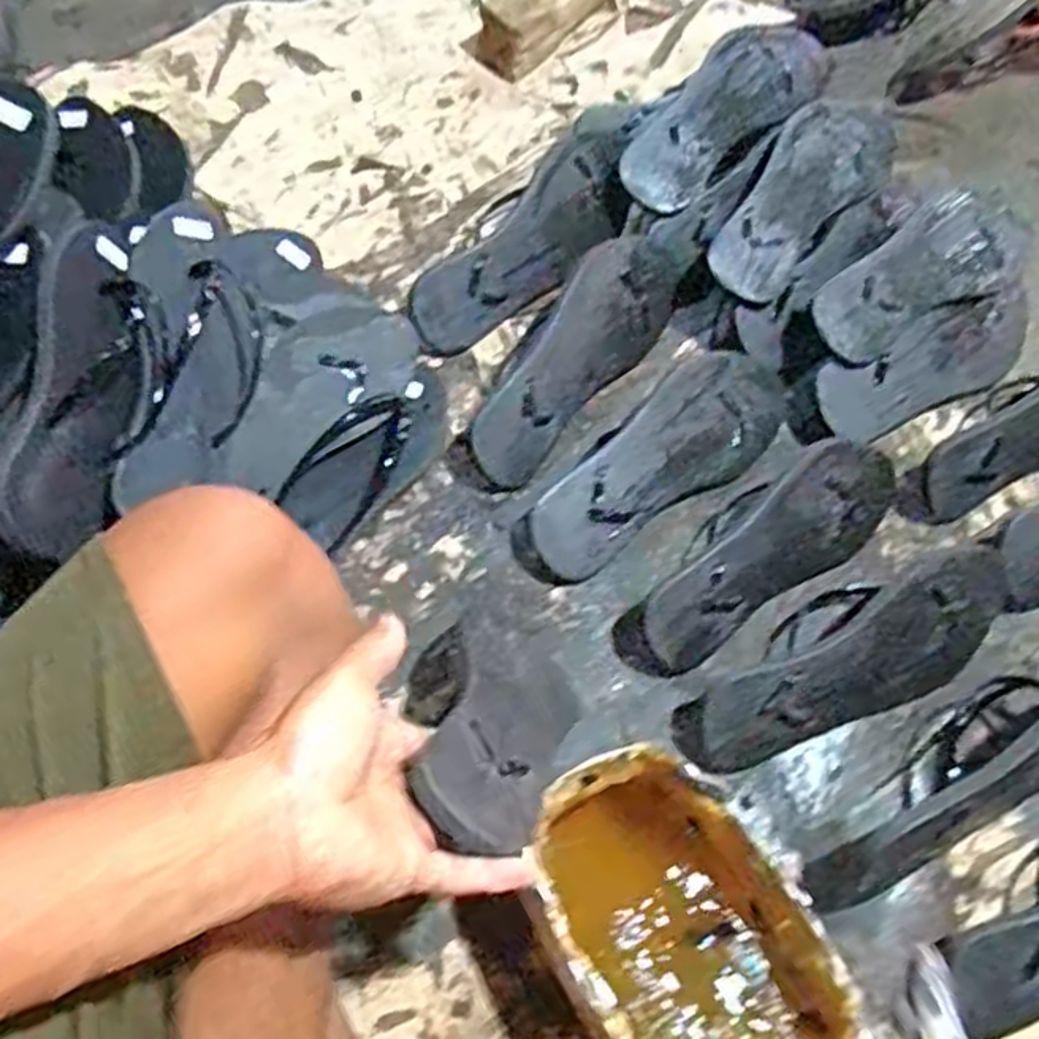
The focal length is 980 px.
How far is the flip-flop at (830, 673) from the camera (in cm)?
65.9
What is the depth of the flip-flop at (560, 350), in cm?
75.3
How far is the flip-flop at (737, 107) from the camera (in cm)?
82.9
